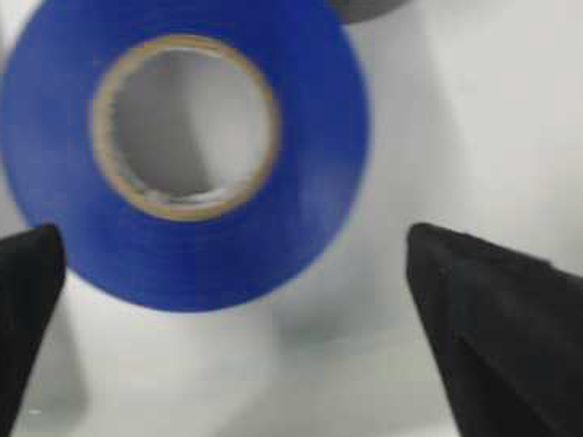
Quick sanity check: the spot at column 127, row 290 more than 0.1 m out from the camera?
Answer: yes
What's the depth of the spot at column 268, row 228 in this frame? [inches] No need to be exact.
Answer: 8 in
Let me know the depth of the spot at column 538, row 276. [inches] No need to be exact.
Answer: 5 in
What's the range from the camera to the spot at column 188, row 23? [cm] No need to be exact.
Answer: 22 cm
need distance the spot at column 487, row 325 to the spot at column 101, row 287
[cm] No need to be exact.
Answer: 11 cm
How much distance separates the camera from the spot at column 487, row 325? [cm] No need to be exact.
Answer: 12 cm
